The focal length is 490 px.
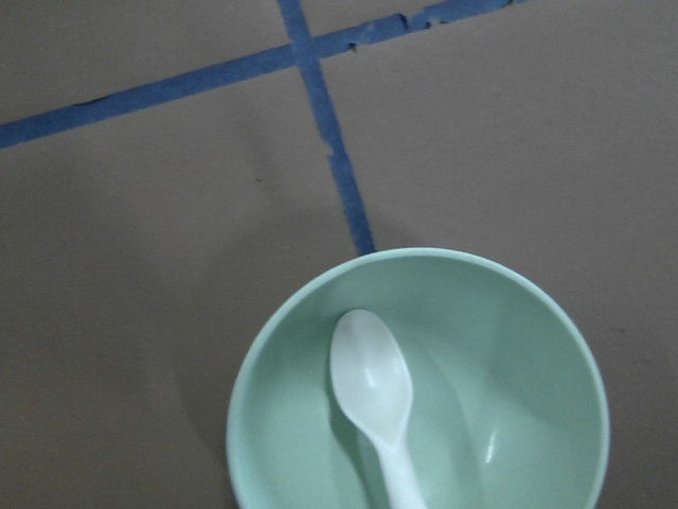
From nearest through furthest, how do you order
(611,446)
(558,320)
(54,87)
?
(558,320) → (54,87) → (611,446)

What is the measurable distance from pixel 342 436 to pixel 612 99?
198mm

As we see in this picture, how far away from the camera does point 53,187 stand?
0.21 m

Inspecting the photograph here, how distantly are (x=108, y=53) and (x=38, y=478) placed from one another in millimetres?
189

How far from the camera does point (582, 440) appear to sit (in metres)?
0.19

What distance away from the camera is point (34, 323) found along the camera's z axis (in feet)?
0.70

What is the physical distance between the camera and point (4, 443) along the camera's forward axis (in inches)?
8.44

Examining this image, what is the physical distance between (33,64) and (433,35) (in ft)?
0.57

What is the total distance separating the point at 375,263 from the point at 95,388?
0.14 m

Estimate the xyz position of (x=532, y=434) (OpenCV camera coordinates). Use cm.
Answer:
(8.0, 7.3, 20.4)

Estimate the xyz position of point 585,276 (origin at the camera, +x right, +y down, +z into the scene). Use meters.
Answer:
(0.115, 0.009, 0.230)

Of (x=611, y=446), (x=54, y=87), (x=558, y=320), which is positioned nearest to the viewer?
(x=558, y=320)

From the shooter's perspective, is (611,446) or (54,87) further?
(611,446)

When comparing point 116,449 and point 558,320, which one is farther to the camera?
point 116,449

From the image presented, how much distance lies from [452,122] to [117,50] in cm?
15.1

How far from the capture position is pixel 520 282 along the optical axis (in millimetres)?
180

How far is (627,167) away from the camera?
0.754 feet

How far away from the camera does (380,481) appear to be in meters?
0.22

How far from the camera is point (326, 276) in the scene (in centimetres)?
16.8

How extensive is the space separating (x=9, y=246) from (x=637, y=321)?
28.6cm

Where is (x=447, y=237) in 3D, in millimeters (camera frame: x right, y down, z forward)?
(49, -9, 225)

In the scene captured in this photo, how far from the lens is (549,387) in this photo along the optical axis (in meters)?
0.20
